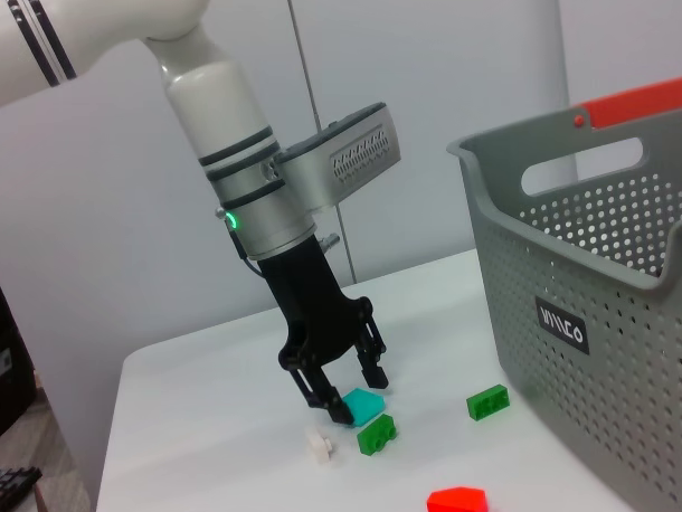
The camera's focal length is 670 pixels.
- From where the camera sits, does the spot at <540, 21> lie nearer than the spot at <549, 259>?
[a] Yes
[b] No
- [b]
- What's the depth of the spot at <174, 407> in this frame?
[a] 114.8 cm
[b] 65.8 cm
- [b]
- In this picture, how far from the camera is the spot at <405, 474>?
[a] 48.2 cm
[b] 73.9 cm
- [a]
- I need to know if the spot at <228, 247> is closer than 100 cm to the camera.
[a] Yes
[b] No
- [a]
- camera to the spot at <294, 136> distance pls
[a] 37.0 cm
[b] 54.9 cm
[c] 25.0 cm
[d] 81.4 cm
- [d]
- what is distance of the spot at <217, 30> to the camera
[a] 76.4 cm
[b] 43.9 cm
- [a]
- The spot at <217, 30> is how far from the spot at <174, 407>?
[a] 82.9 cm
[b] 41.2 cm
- [b]
